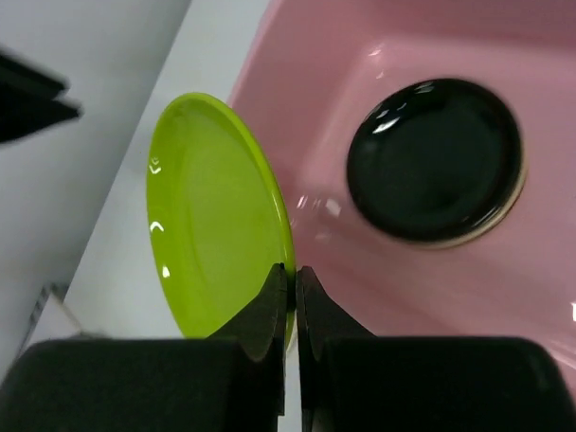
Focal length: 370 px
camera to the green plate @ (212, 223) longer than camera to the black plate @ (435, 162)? Nope.
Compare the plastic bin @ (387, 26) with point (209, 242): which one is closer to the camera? point (209, 242)
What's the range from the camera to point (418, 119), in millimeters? 345
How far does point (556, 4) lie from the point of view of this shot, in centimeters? 29.7
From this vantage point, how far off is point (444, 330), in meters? 0.337
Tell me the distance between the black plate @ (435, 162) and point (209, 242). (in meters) 0.220
